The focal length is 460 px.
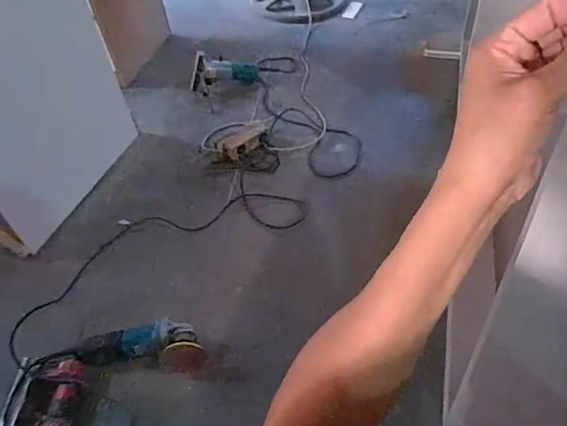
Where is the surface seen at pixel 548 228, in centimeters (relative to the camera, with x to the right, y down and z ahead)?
(20.3, 1.2, 33.6)

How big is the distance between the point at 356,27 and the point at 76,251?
150.7cm

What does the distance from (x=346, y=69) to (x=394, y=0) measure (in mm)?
712

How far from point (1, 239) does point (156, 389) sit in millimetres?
573

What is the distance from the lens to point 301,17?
2254 millimetres

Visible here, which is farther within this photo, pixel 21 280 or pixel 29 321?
pixel 21 280

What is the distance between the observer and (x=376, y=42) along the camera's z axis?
1.96 meters

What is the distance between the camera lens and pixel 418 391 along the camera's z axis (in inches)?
32.63

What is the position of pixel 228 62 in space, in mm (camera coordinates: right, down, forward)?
(-200, -559, 1790)

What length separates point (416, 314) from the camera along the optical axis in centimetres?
31.5

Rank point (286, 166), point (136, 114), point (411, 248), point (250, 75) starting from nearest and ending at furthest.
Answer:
1. point (411, 248)
2. point (286, 166)
3. point (136, 114)
4. point (250, 75)

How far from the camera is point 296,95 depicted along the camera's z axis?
1.82 m

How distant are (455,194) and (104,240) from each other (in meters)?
1.26

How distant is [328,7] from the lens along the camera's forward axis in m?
2.31

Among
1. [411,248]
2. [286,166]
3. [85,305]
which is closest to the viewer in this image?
[411,248]

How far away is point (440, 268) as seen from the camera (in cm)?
30.5

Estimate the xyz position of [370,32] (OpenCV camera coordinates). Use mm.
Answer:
(386, -791, 2058)

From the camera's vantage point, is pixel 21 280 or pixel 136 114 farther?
pixel 136 114

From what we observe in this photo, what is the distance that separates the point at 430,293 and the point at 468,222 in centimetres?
5.7

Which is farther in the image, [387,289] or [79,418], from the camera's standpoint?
[79,418]

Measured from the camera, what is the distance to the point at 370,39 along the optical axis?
6.555ft

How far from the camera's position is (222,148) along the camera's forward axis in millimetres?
1512

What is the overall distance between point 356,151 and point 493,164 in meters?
1.26
